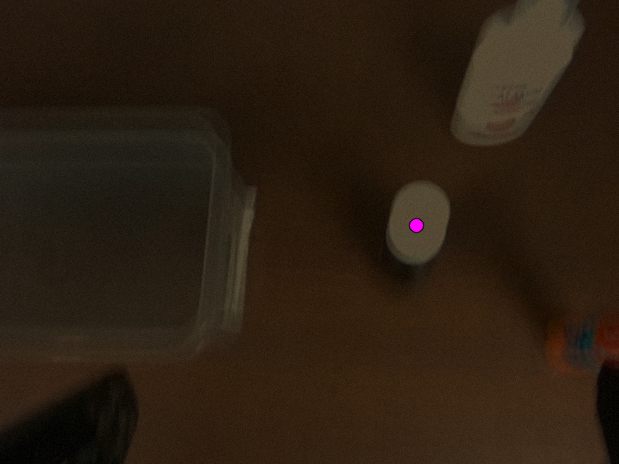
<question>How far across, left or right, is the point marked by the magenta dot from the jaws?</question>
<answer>1.3 inches right</answer>
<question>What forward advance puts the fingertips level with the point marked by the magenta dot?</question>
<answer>5.3 inches</answer>
